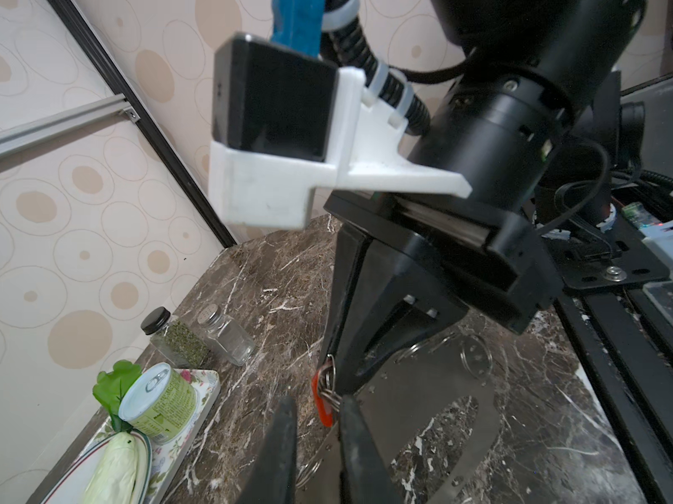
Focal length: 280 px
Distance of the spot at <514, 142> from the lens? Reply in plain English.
The distance between the lens and the spot at <514, 142> is 12 cm.

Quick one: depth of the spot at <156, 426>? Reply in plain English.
Looking through the camera, the spot at <156, 426> is about 34 cm away.

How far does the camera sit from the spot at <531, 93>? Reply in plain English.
The spot at <531, 93> is at a depth of 12 cm.

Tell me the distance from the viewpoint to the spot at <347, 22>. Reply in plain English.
In this image, the depth of the spot at <347, 22> is roughly 9 cm.

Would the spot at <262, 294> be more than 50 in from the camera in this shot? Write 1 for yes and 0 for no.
0

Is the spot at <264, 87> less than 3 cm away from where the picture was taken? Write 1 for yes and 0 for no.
0

